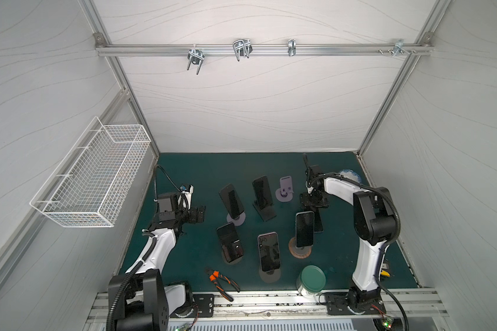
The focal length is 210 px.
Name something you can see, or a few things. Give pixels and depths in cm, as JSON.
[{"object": "green lid jar", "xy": [311, 278], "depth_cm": 71.4}, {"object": "white slotted cable duct", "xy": [322, 326], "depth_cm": 72.1}, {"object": "orange black pliers", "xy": [214, 275], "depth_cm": 81.1}, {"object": "black square phone stand", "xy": [266, 211], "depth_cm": 99.3}, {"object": "lilac phone stand", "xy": [285, 193], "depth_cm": 100.7}, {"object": "dark stand", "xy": [237, 260], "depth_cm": 82.6}]
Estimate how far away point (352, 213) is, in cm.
59.1
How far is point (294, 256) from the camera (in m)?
0.867
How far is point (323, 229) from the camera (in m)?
0.935
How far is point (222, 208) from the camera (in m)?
0.891
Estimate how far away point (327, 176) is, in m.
0.772
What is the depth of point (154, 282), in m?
0.420
